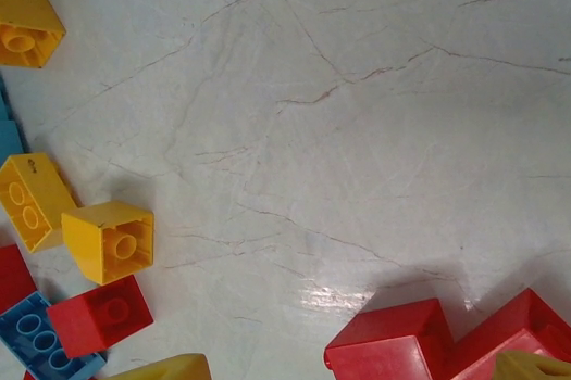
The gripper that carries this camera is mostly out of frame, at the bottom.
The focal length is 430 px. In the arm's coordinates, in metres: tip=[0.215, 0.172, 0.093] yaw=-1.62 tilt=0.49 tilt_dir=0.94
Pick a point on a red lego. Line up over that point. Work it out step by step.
Red lego: at (385, 359)
Spot straight below the gripper: (436, 265)
Offset right in the image ≈ -0.010 m
Offset up in the image ≈ -0.027 m
Image right, in the arm's axes = (cos(yaw), sin(yaw)) = (cos(-1.62), sin(-1.62)) = (-0.049, -0.999)
Image up, in the arm's axes = (-sin(yaw), cos(yaw)) = (0.999, -0.049)
Move = offset right × image right + offset up × image up = -0.010 × (-0.049, -0.999) + (-0.027) × (0.999, -0.049) = (-0.026, 0.011) m
New position = tip + move = (0.215, 0.172) + (-0.026, 0.011) = (0.189, 0.183) m
Length of the move = √((-0.026)² + 0.011²) = 0.028 m
Lined up to begin with (within 0.02 m)? 0.028 ≥ 0.02, so no
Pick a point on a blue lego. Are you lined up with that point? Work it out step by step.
Blue lego: at (27, 333)
Spot straight below the gripper: (436, 265)
Offset right in the image ≈ -0.246 m
Offset up in the image ≈ -0.067 m
Image right, in the arm's axes = (cos(yaw), sin(yaw)) = (cos(-1.62), sin(-1.62)) = (-0.049, -0.999)
Image up, in the arm's axes = (-sin(yaw), cos(yaw)) = (0.999, -0.049)
Move = offset right × image right + offset up × image up = -0.246 × (-0.049, -0.999) + (-0.067) × (0.999, -0.049) = (-0.055, 0.249) m
New position = tip + move = (0.215, 0.172) + (-0.055, 0.249) = (0.160, 0.421) m
Length of the move = √((-0.055)² + 0.249²) = 0.255 m
Lined up (within 0.02 m)? 0.255 ≥ 0.02, so no
